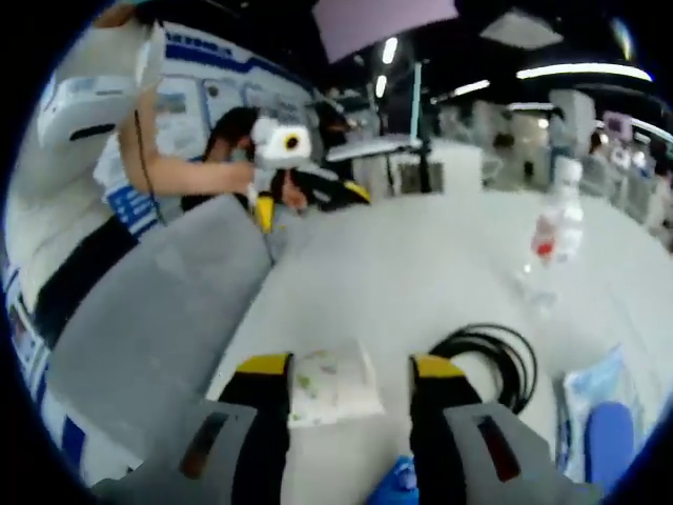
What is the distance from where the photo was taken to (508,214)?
42.1 centimetres

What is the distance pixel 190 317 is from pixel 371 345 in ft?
0.77

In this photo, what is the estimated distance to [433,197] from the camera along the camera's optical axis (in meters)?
0.57

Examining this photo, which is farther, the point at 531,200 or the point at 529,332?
the point at 531,200

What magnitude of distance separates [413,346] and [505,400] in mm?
110

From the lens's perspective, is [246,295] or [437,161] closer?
[246,295]

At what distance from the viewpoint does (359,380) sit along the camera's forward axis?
0.17 m

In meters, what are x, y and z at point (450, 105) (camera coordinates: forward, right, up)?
(3.813, 2.349, 3.419)

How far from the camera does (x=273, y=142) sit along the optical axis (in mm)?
276

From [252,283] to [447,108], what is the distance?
17.979ft

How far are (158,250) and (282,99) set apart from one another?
13.014 feet

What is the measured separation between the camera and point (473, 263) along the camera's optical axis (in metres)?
0.30

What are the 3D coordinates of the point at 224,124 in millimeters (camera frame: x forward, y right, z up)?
(661, -474, 512)

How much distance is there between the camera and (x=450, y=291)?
26.0 cm

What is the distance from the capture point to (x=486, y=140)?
12.913 ft

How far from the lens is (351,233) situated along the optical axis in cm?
45.2

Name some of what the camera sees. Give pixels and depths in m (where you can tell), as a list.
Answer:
- coil (486, 358): 0.169 m
- packet (334, 384)
- bottle (554, 237)

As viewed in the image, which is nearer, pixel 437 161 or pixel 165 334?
pixel 165 334
